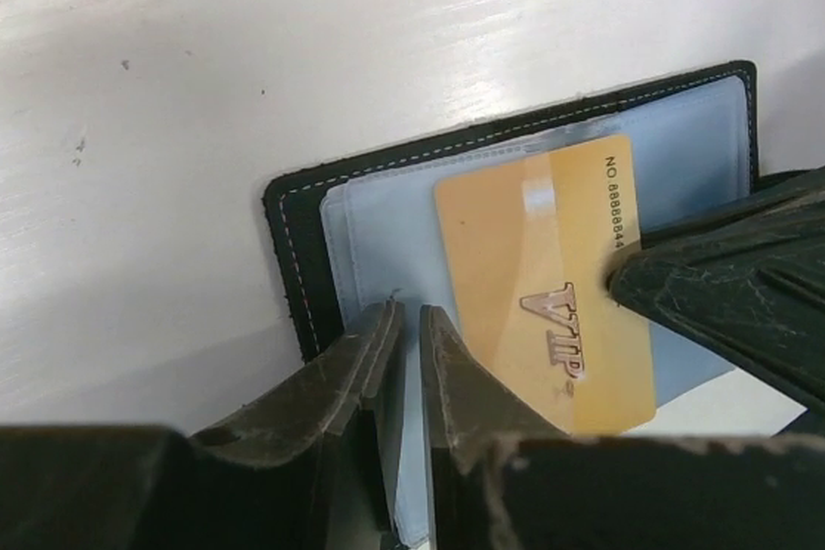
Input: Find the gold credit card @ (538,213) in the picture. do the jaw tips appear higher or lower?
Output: Lower.
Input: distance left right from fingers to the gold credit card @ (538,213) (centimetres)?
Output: Right by 3.2 cm.
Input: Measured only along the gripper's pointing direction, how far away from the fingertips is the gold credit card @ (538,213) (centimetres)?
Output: Approximately 2.6 cm.
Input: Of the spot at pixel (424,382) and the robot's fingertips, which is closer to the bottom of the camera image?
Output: The spot at pixel (424,382).
